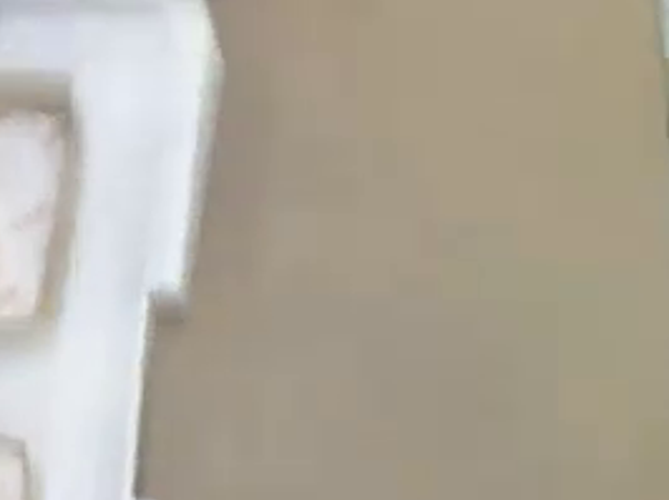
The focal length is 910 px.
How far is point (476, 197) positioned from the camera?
0.461 m

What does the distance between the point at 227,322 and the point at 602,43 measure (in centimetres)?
26.3

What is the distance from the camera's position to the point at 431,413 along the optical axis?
424 millimetres

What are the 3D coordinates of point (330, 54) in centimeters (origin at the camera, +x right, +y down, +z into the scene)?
(-0.2, -10.7, 48.6)

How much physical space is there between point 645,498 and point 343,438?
0.496 feet

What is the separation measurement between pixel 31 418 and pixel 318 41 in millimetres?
247

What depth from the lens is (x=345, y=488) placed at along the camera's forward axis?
1.346 ft

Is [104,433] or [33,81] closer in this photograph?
[104,433]

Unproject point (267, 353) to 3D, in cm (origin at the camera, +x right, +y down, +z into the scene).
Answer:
(-3.2, 4.8, 43.0)

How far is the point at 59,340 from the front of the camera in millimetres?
422

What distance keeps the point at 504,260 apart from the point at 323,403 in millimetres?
116

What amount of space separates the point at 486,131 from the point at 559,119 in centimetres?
4.2

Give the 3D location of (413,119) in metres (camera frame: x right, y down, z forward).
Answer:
(0.041, -0.069, 0.475)

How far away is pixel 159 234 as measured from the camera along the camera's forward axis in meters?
0.421

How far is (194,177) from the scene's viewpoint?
0.452 meters

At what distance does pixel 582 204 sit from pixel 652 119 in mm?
72

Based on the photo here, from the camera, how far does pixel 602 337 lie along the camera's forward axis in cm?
43.9

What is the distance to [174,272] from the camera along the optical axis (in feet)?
1.356

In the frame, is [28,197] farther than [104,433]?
Yes

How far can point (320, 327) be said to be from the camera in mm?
435
